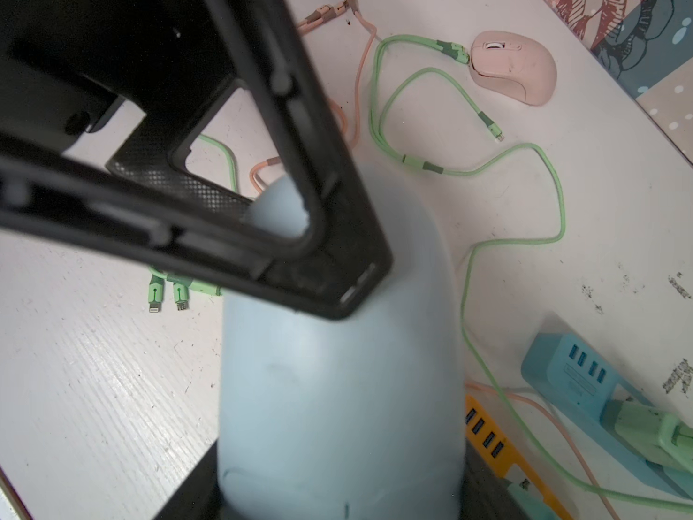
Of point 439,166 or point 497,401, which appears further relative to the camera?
point 439,166

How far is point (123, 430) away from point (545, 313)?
0.38 metres

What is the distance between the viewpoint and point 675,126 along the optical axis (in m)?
0.43

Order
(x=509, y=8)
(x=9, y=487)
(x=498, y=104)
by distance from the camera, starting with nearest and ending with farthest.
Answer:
(x=9, y=487), (x=498, y=104), (x=509, y=8)

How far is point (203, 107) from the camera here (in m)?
0.11

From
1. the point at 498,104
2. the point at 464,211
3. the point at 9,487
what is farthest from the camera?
the point at 498,104

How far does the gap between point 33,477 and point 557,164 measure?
0.54m

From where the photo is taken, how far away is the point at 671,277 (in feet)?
1.18

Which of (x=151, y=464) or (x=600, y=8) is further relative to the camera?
(x=600, y=8)

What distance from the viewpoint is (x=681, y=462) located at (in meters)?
0.23

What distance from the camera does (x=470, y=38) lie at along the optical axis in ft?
1.25

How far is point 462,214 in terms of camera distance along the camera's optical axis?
32.5 centimetres

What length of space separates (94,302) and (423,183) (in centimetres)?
30.6

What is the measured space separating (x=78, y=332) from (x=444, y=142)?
1.202 ft

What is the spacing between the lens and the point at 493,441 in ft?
0.81

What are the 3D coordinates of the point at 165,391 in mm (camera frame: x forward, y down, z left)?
(241, 94, 139)

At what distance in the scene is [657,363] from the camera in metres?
0.33

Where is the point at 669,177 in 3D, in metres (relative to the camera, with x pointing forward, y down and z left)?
(0.393, -0.095, -0.398)

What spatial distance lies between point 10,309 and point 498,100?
49.3 cm

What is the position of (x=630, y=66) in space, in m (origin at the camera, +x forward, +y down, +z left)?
(0.427, -0.241, -0.381)

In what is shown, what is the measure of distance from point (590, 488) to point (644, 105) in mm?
459

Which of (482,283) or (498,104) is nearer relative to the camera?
(482,283)

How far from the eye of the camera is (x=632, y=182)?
37.9 centimetres
